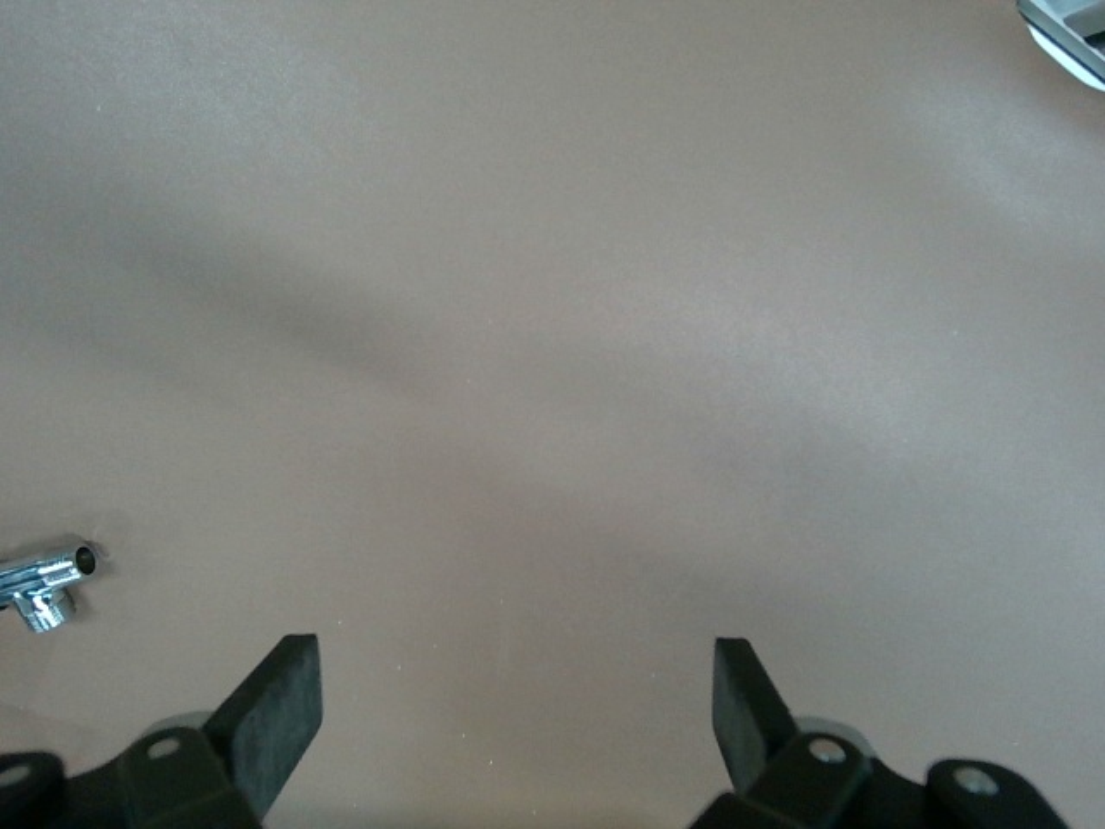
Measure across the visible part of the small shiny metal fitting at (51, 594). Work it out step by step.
Real size: about 3.8 cm
Endpoints: (41, 552), (59, 624)
Apparent size = sqrt((59 - 41)^2 + (624 - 552)^2) = 74 px
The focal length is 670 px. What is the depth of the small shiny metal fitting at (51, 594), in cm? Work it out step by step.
Depth = focal length * real size / apparent size = 670 * 3.8 / 74 = 34.4 cm
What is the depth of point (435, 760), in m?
0.395
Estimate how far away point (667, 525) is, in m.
0.369
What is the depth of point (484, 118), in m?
0.303
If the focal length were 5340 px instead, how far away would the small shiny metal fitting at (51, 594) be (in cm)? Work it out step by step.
Depth = focal length * real size / apparent size = 5340 * 3.8 / 74 = 274.2 cm
